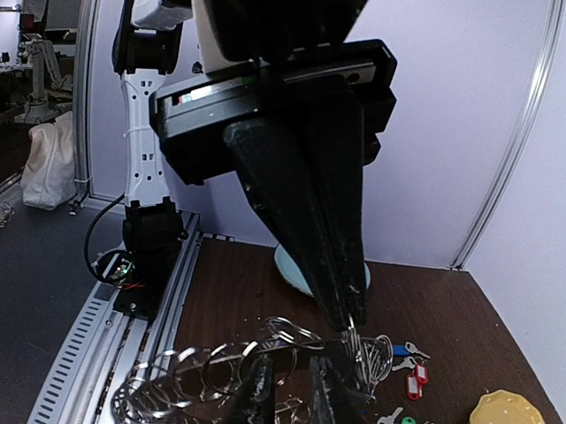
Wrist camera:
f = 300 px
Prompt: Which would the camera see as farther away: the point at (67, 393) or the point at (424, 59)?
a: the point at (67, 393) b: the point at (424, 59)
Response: b: the point at (424, 59)

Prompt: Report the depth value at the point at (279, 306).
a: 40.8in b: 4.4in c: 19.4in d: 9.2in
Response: c: 19.4in

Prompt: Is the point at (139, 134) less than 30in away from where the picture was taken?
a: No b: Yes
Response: b: Yes

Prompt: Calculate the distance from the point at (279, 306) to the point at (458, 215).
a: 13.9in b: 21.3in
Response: b: 21.3in

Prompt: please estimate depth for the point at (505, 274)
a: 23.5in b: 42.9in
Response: a: 23.5in

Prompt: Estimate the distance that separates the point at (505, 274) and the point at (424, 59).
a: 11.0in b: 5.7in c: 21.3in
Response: c: 21.3in

